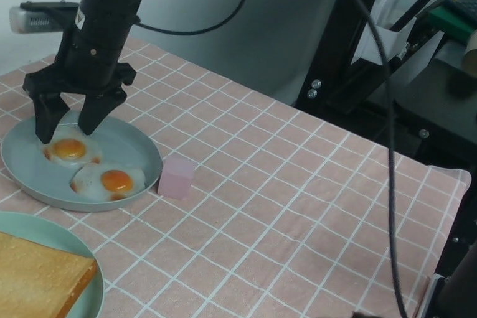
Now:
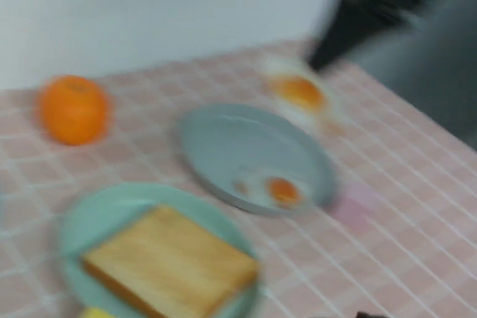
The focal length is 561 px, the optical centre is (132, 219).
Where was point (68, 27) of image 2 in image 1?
out of view
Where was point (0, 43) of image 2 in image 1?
out of view
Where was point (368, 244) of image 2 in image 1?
[198, 210]
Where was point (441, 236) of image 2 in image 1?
[260, 184]
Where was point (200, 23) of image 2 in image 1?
out of view
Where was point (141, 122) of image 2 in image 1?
out of view
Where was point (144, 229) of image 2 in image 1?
out of view
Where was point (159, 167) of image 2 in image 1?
out of view
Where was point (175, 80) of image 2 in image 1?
out of view
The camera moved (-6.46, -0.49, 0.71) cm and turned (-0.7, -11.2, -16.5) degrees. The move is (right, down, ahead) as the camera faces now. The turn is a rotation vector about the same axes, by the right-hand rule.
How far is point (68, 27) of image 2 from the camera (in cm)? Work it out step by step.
Match in image 1: out of view, so can't triangulate
Depth by eye ≈ 68.8 cm
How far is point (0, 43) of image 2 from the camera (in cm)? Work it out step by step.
Match in image 1: out of view, so can't triangulate
Depth by eye ≈ 64.6 cm
